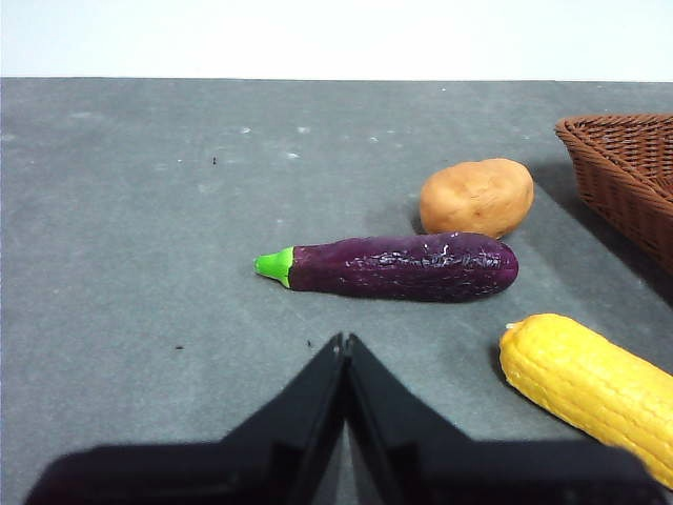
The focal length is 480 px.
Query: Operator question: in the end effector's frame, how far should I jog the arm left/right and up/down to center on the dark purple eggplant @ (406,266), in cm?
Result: To center the dark purple eggplant @ (406,266) on the tool axis, the gripper moves 3.8cm to the right and 3.9cm down.
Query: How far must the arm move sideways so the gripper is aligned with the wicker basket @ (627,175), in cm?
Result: Seen from the wrist camera, the wicker basket @ (627,175) is offset from the fingertips by 20.3cm to the right.
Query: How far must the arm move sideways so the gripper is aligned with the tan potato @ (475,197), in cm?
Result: Seen from the wrist camera, the tan potato @ (475,197) is offset from the fingertips by 9.3cm to the right.
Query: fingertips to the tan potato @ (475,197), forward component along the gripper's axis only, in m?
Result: The forward offset of the tan potato @ (475,197) from the gripper's fingertips along the approach axis is 0.215m.
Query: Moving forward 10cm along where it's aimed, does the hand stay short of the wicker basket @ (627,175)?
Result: yes
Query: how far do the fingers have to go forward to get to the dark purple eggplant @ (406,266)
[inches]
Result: Ignoring sideways offset, the dark purple eggplant @ (406,266) is ahead of the fingertips along the approach axis by 6.2in.
